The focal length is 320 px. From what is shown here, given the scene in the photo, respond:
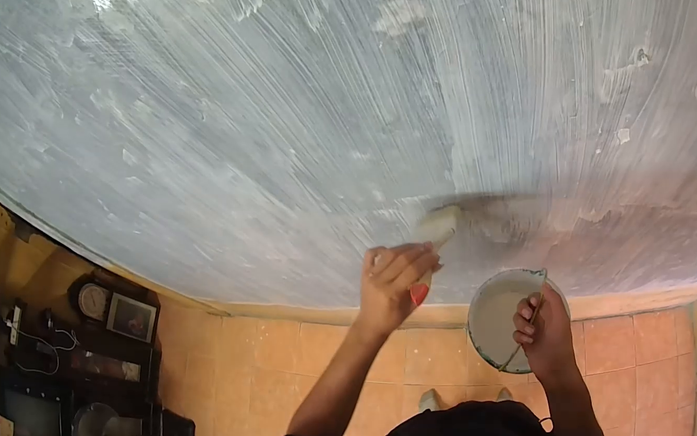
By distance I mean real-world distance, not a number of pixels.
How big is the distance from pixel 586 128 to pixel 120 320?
103.36 inches

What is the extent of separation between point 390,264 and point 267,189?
0.791ft

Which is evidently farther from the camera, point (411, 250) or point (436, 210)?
point (436, 210)

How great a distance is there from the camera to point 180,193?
0.55 m

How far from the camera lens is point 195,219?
2.138ft

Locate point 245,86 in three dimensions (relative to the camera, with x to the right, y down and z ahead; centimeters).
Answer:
(-11.7, -14.5, 32.4)

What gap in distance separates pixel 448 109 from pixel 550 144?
0.14 m

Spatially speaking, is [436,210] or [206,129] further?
[436,210]

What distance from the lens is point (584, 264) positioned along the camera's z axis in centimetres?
64.4

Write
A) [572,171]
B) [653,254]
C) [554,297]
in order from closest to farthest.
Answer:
[554,297]
[572,171]
[653,254]

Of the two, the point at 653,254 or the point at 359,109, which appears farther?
the point at 653,254

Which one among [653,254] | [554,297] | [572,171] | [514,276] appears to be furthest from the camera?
[653,254]

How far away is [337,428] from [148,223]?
0.66 m

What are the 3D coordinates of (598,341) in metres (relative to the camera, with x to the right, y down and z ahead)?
(1.222, 0.611, 1.146)

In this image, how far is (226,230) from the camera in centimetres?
69.1

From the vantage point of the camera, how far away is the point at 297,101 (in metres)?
0.34

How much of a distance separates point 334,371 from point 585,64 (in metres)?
0.48

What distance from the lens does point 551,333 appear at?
30.5cm

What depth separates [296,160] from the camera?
0.44 metres

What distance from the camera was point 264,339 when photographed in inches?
68.20

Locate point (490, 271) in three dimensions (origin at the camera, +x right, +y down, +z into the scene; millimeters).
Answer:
(344, 129, 717)

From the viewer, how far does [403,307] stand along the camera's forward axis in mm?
383

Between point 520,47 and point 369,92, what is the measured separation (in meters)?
0.16
